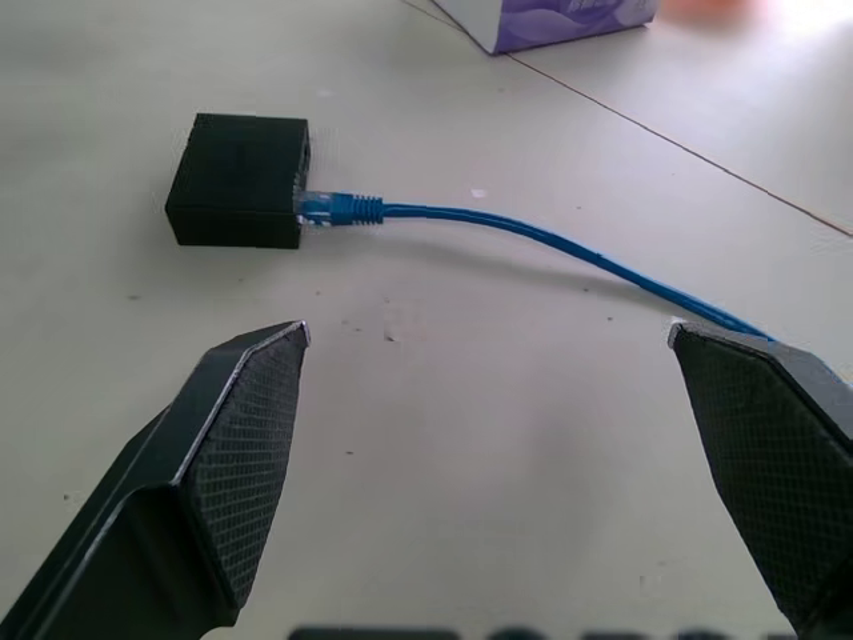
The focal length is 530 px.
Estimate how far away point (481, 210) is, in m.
0.213
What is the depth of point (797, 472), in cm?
6.6
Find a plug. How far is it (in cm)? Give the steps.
Pixel: (335, 208)
Edge pixels: (299, 207), (384, 212)
Size in the image = √((384 − 299)² + (212 − 207)²) = 85 px
Actual size ≈ 3.1 cm
Depth = focal length × actual size ÷ size in the image = 530 × 3.1 ÷ 85 = 19.3 cm
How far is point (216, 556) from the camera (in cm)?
6.3
